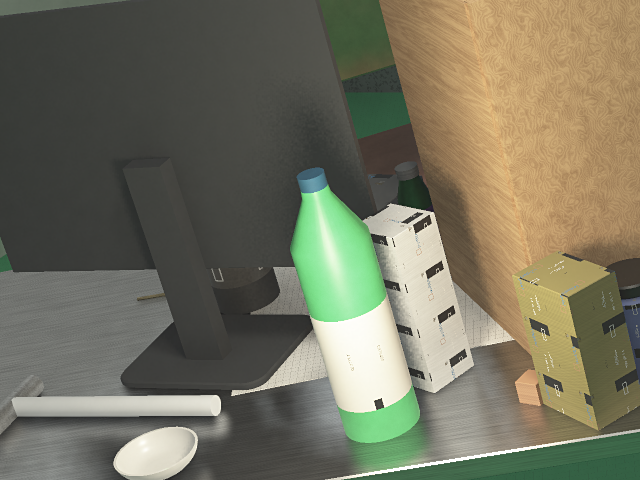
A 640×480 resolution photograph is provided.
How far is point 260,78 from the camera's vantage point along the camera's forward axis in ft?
6.464

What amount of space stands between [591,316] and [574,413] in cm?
12.7

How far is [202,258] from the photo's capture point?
2.140m

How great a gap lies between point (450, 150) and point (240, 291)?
0.415m

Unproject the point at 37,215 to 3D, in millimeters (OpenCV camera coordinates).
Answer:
(-365, -32, 2235)

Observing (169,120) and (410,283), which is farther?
(169,120)

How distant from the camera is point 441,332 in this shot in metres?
1.968

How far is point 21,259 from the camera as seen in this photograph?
228.7cm

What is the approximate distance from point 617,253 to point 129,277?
0.864 m

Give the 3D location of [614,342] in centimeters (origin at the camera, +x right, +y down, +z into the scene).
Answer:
(30.6, 10.7, 180.0)

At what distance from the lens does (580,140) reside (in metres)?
1.843

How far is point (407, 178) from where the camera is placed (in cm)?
222.8

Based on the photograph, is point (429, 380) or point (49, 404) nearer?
point (429, 380)

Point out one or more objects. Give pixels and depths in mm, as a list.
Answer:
- box (420,295): 1938 mm
- block (529,388): 1889 mm

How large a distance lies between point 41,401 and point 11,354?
22.9 cm

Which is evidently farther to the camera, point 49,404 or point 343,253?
point 49,404

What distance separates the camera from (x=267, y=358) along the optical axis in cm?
214.4

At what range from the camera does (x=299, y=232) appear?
72.48 inches
